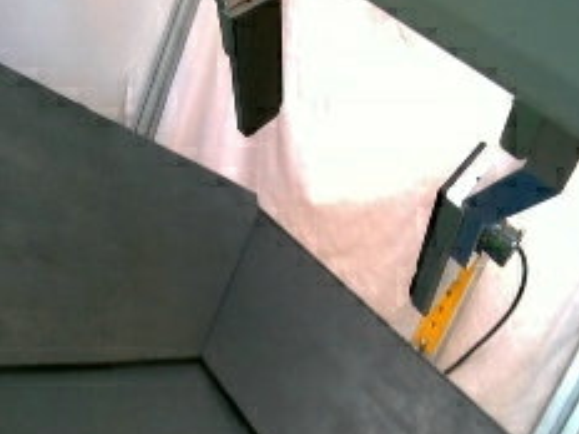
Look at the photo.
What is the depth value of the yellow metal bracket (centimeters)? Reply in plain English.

Estimated at 55.8 centimetres.

